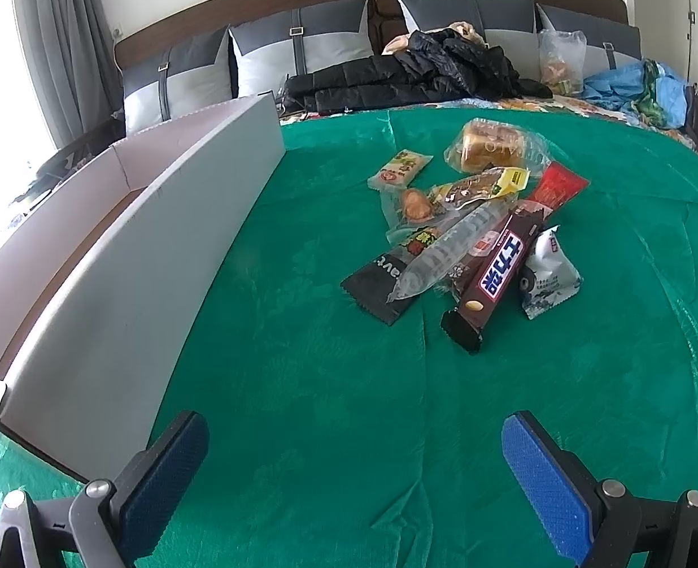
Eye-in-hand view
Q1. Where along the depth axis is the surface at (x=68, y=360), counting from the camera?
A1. 12.5 cm

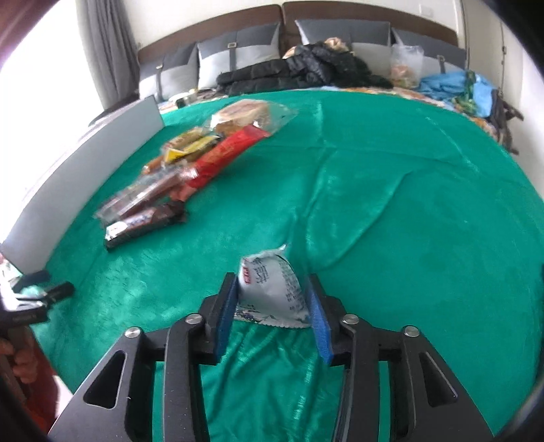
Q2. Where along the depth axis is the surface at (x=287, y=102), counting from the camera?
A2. 41.2 cm

